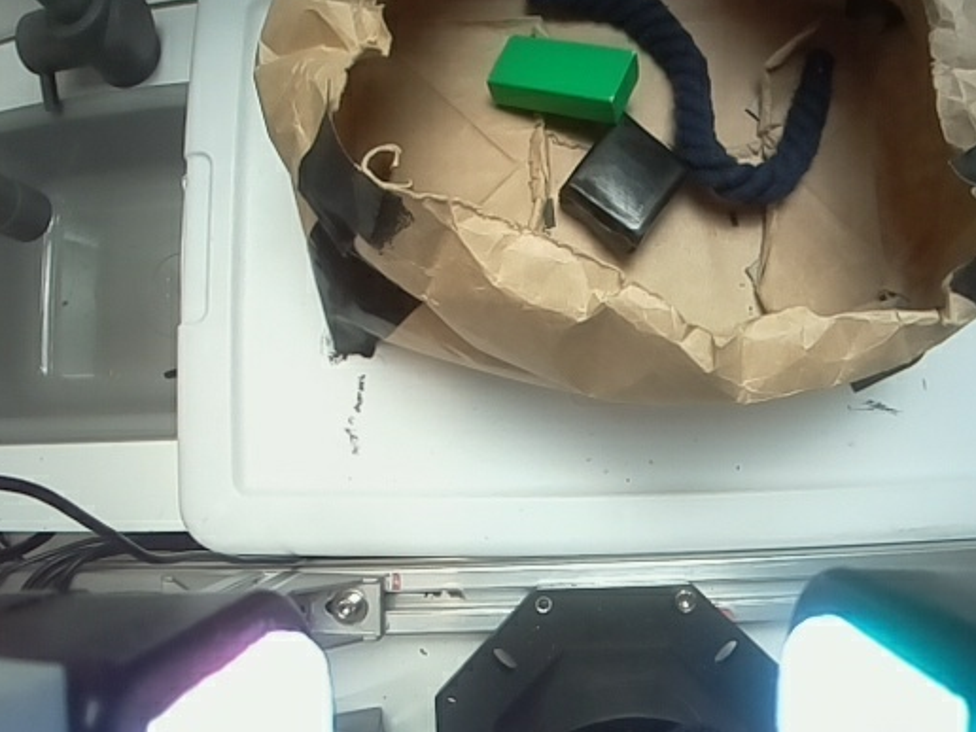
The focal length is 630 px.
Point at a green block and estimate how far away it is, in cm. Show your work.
Position in the image: (560, 78)
Edges: (555, 117), (568, 42)
Span in the image = √((568 - 555)² + (117 - 42)²) = 76 px
Physical span ≈ 3.3 cm
Distance from the camera = focal length · physical span / span in the image = 630 · 3.3 / 76 = 27.4 cm
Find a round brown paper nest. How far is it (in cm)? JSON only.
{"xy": [583, 333], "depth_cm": 17.9}
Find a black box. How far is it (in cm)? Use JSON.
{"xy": [625, 190], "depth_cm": 27.0}
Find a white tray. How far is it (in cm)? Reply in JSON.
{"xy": [621, 458], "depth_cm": 28.4}
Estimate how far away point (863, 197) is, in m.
0.287
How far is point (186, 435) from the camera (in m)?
0.291
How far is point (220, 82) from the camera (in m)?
0.299
